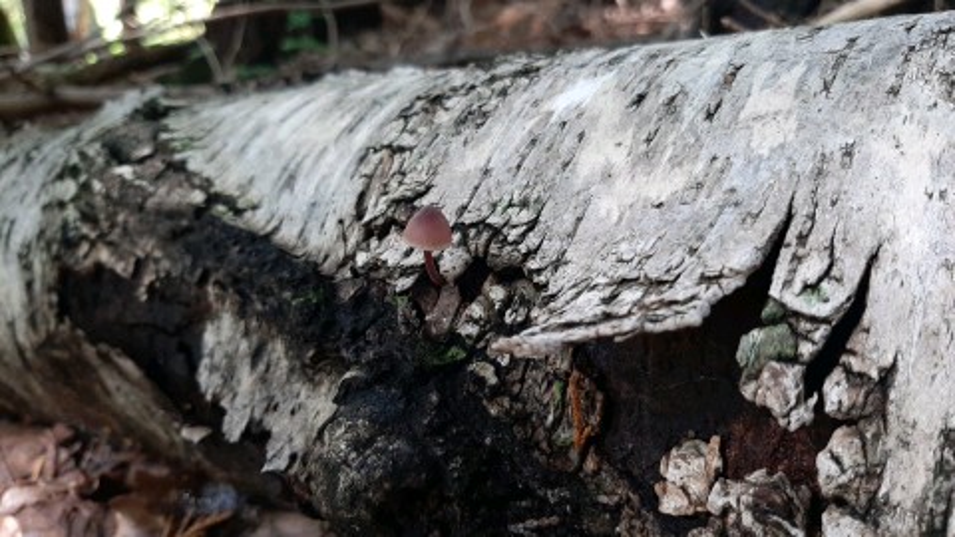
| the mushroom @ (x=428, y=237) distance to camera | 450 mm |
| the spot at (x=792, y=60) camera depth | 438 mm |
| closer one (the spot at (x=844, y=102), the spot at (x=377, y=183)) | the spot at (x=844, y=102) |
